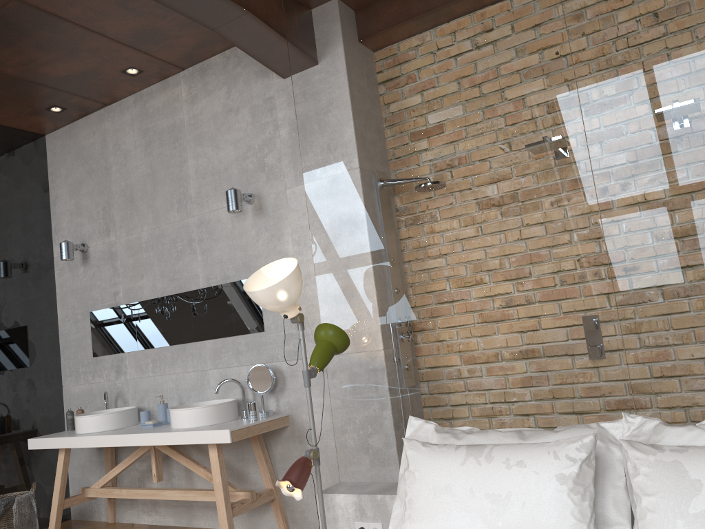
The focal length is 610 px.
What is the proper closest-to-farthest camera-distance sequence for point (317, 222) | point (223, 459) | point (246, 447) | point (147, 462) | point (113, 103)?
point (317, 222) → point (223, 459) → point (246, 447) → point (147, 462) → point (113, 103)

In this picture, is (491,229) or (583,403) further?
(491,229)

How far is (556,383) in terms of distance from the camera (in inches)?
99.1

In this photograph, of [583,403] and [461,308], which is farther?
[461,308]

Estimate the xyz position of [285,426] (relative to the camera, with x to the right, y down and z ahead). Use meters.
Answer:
(-0.44, 1.06, 4.01)

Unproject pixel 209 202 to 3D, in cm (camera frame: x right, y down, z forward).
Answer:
(-104, -45, 444)

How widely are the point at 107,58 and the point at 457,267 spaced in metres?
3.07

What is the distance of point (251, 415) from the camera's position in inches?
149

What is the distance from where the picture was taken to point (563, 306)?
2.52 metres

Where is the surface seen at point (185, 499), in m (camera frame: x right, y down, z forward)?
(-1.11, 1.56, 4.07)

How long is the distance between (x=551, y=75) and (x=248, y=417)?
2.59 metres

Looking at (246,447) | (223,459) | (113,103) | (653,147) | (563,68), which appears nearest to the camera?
(653,147)

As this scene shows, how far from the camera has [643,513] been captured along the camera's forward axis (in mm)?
1820

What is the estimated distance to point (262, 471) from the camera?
4008 mm

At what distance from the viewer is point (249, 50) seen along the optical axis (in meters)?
3.79

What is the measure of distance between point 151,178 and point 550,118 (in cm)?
327

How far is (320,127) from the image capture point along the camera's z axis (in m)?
3.19

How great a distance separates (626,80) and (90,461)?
15.7 ft

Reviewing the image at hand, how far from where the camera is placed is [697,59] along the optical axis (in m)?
2.30

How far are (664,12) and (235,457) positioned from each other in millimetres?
3586

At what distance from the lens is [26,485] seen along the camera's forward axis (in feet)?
15.9

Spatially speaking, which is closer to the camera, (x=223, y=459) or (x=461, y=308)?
(x=461, y=308)

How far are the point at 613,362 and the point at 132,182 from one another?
3881 millimetres
